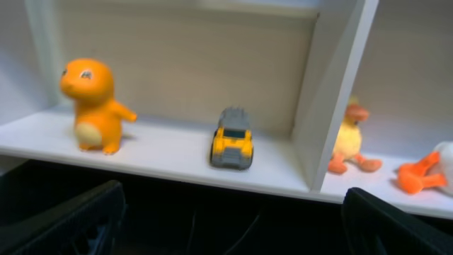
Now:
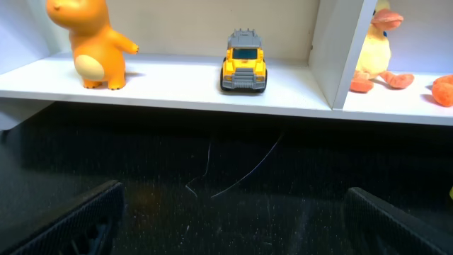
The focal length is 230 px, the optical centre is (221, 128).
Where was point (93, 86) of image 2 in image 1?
[88, 147]
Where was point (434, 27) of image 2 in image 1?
[395, 118]
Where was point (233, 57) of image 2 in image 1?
[224, 135]
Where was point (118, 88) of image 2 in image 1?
[112, 153]
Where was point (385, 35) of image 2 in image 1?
[356, 124]
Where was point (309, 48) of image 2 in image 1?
[292, 124]
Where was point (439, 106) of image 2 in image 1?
[404, 193]
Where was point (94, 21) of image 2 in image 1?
[100, 95]
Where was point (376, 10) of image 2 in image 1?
[348, 104]
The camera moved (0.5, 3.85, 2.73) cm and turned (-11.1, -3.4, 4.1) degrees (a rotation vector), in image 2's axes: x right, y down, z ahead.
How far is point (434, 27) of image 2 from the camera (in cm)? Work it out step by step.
Match in image 1: (395, 118)
Lens distortion: small
With the camera's turn undone = (395, 118) rotated by (11.1, 3.4, -4.1) degrees = (421, 57)
Disparity in y = 57 - 27 = 30 px
Pixels from centre = 57 - 128 = -71 px
Depth = (focal length × move down - pixels from centre × move ahead) / disparity = (230 × 3.85 - (-71) × 2.73) / 30 = (885.5 - (-193.83)) / 30 = 1079.33 / 30 = 36.0 cm
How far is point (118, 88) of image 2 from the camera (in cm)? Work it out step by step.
Match in image 1: (112, 153)
Lens distortion: small
With the camera's turn undone = (112, 153) rotated by (11.1, 3.4, -4.1) degrees = (129, 115)
Disparity in y = 115 - 88 = 27 px
Pixels from centre = 115 - 128 = -13 px
Depth = (focal length × move down - pixels from centre × move ahead) / disparity = (230 × 3.85 - (-13) × 2.73) / 27 = (885.5 - (-35.49)) / 27 = 920.99 / 27 = 34.1 cm
